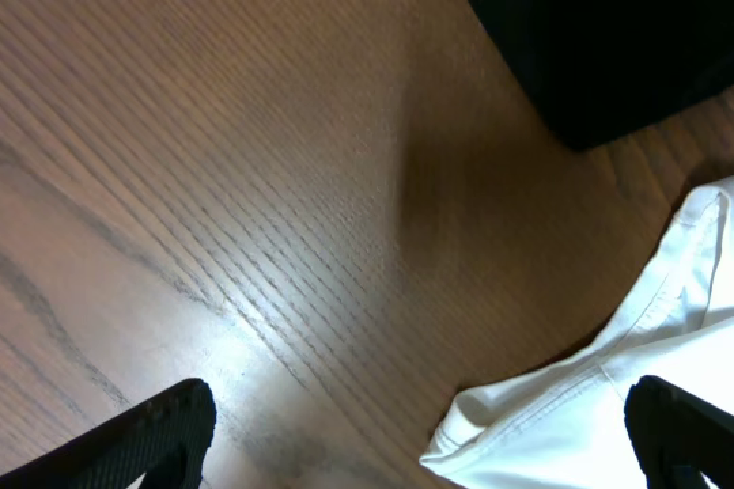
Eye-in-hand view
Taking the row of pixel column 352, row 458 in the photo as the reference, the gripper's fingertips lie above it.
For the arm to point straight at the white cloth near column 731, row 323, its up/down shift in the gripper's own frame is 5.8cm down.
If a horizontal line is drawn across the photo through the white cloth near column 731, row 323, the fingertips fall below it.
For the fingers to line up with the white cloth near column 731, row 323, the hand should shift 15.4cm to the right.
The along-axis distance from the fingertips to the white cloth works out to 10.7cm.
